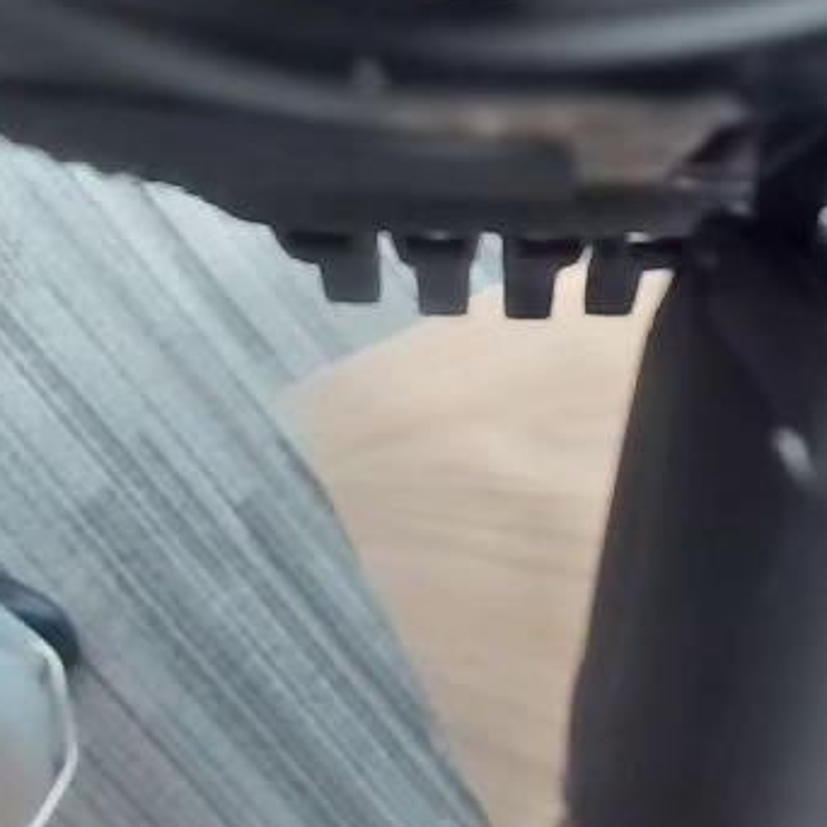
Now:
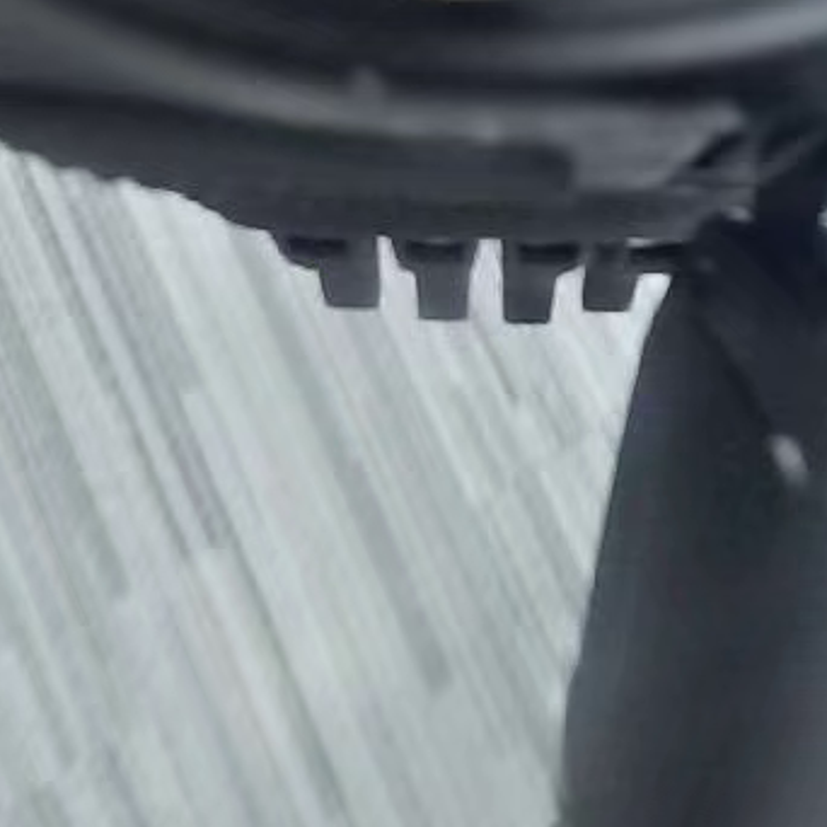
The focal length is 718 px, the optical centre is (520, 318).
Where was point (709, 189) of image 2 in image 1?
on the gripper
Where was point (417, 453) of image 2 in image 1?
hidden
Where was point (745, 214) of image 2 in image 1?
on the gripper
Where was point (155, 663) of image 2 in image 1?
out of view
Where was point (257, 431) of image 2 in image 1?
hidden
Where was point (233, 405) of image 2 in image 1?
hidden
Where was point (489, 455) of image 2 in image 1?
hidden
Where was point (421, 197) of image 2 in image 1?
on the gripper
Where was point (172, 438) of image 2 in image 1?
out of view
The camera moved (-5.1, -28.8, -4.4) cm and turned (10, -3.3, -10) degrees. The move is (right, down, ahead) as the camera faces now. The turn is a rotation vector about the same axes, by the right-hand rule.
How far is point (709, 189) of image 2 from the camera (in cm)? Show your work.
In image 1: it moves with the camera, so can't triangulate
Estimated depth ≈ 6.4 cm
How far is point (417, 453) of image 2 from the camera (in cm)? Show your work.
In image 1: hidden, so can't triangulate
Estimated depth ≈ 76.5 cm
